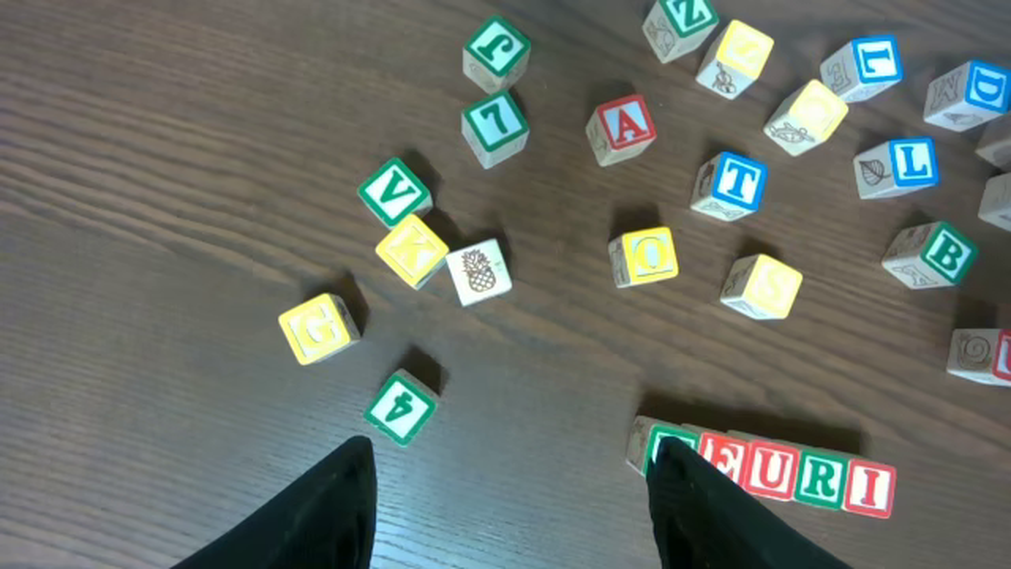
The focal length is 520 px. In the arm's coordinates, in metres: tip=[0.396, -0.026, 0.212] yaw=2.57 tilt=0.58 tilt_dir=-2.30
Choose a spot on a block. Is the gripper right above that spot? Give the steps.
Block: at (318, 323)
Spot straight below the gripper: (468, 382)
Error right in the picture ≈ -0.082 m
Error up in the picture ≈ 0.033 m
Picture right, in the arm's axes = (cos(yaw), sin(yaw)) = (cos(2.57), sin(2.57)) = (-0.841, 0.541)
Picture up, in the arm's axes = (-sin(yaw), cos(yaw)) = (-0.541, -0.841)
Move = error right × picture right + error up × picture up = -0.082 × (-0.841, 0.541) + 0.033 × (-0.541, -0.841) = (0.051, -0.072) m
New position = tip + move = (0.396, -0.026) + (0.051, -0.072) = (0.447, -0.098) m
Distance to move = √(0.051² + (-0.072)²) = 0.088 m
Lined up (within 0.02 m)? 0.088 ≥ 0.02, so no
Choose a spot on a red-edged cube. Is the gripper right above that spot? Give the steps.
Red-edged cube: at (869, 500)
Spot straight below the gripper: (468, 382)
Error right in the picture ≈ 0.235 m
Error up in the picture ≈ -0.065 m
Picture right, in the arm's axes = (cos(yaw), sin(yaw)) = (cos(2.57), sin(2.57)) = (-0.841, 0.541)
Picture up, in the arm's axes = (-sin(yaw), cos(yaw)) = (-0.541, -0.841)
Move = error right × picture right + error up × picture up = 0.235 × (-0.841, 0.541) + (-0.065) × (-0.541, -0.841) = (-0.162, 0.182) m
New position = tip + move = (0.396, -0.026) + (-0.162, 0.182) = (0.234, 0.156) m
Distance to move = √((-0.162)² + 0.182²) = 0.244 m
Lined up (within 0.02 m)? 0.244 ≥ 0.02, so no
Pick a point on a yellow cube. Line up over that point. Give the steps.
Yellow cube: at (413, 250)
Spot straight below the gripper: (468, 382)
Error right in the picture ≈ -0.032 m
Error up in the picture ≈ 0.074 m
Picture right, in the arm's axes = (cos(yaw), sin(yaw)) = (cos(2.57), sin(2.57)) = (-0.841, 0.541)
Picture up, in the arm's axes = (-sin(yaw), cos(yaw)) = (-0.541, -0.841)
Move = error right × picture right + error up × picture up = -0.032 × (-0.841, 0.541) + 0.074 × (-0.541, -0.841) = (-0.013, -0.080) m
New position = tip + move = (0.396, -0.026) + (-0.013, -0.080) = (0.383, -0.106) m
Distance to move = √((-0.013)² + (-0.080)²) = 0.081 m
Lined up to begin with (within 0.02 m)? 0.081 ≥ 0.02, so no
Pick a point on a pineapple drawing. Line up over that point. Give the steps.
Pineapple drawing: at (479, 271)
Spot straight below the gripper: (468, 382)
Error right in the picture ≈ 0.004 m
Error up in the picture ≈ 0.063 m
Picture right, in the arm's axes = (cos(yaw), sin(yaw)) = (cos(2.57), sin(2.57)) = (-0.841, 0.541)
Picture up, in the arm's axes = (-sin(yaw), cos(yaw)) = (-0.541, -0.841)
Move = error right × picture right + error up × picture up = 0.004 × (-0.841, 0.541) + 0.063 × (-0.541, -0.841) = (-0.037, -0.051) m
New position = tip + move = (0.396, -0.026) + (-0.037, -0.051) = (0.359, -0.077) m
Distance to move = √((-0.037)² + (-0.051)²) = 0.063 m
Lined up to begin with (within 0.02 m)? 0.063 ≥ 0.02, so no
